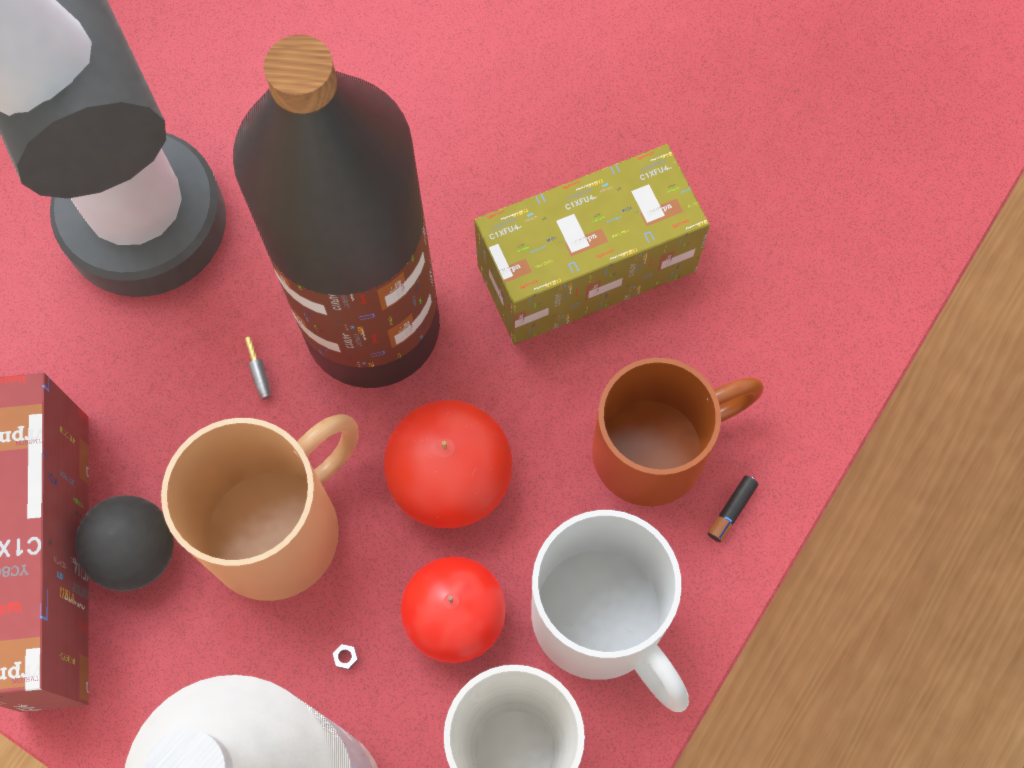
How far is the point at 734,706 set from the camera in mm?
1515

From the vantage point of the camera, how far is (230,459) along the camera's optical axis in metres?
0.816

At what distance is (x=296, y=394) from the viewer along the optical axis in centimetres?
88.1

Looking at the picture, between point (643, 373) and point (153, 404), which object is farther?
point (153, 404)

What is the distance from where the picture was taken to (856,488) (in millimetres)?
1593

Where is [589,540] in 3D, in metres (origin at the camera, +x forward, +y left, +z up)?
(0.812, -0.045, -0.092)

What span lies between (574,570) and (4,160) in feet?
1.555

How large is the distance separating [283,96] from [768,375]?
40.4cm

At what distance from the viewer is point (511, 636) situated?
83.1cm

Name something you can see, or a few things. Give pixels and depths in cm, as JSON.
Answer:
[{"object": "mug", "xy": [257, 503], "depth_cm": 85.4}]

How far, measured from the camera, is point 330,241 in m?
0.671

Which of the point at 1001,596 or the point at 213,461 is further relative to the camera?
the point at 1001,596

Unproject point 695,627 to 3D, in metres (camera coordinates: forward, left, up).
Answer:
(0.832, -0.110, -0.146)

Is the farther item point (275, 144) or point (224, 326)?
point (224, 326)

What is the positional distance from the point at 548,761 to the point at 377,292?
290mm

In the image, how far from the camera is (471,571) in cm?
79.4

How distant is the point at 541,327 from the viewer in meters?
0.881

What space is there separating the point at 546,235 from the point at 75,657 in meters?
0.371
